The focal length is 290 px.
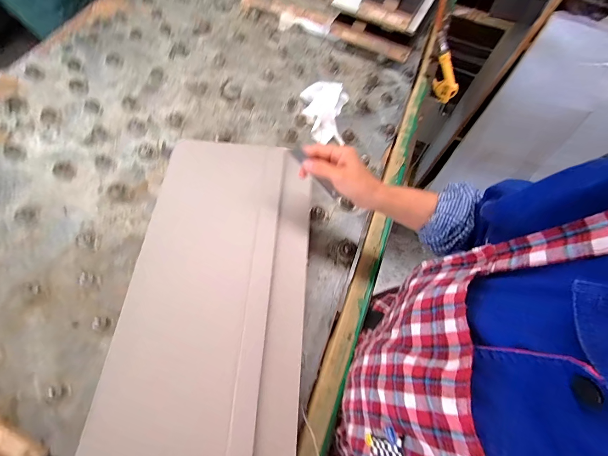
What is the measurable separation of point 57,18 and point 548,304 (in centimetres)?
257.6

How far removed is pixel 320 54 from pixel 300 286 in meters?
0.596

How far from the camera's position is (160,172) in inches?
22.08

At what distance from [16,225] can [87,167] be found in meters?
0.148

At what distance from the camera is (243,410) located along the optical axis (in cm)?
38.8

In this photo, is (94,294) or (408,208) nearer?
(408,208)

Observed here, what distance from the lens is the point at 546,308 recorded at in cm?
19.1

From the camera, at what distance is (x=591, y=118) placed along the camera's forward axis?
881 millimetres

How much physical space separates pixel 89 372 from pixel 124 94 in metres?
0.551

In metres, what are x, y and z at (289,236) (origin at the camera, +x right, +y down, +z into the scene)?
(-0.025, 0.014, 0.480)

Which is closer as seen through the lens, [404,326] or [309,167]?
[404,326]

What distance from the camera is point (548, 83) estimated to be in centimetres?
85.9

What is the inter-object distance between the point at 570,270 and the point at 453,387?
0.111 m

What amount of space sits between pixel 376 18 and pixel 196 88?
1.491ft

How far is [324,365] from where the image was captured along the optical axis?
0.448 meters

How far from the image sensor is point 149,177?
551 mm

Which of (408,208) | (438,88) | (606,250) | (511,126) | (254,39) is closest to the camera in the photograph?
(606,250)

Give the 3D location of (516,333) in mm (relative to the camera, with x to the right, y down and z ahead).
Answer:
(145, 72, 197)

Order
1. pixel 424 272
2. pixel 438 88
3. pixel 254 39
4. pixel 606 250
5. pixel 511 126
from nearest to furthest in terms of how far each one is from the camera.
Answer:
pixel 606 250, pixel 424 272, pixel 254 39, pixel 438 88, pixel 511 126

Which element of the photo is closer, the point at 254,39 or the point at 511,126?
the point at 254,39

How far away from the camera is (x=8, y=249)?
0.481 metres

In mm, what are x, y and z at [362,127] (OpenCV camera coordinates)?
(128, -222, 634)

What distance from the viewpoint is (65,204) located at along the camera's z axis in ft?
1.723
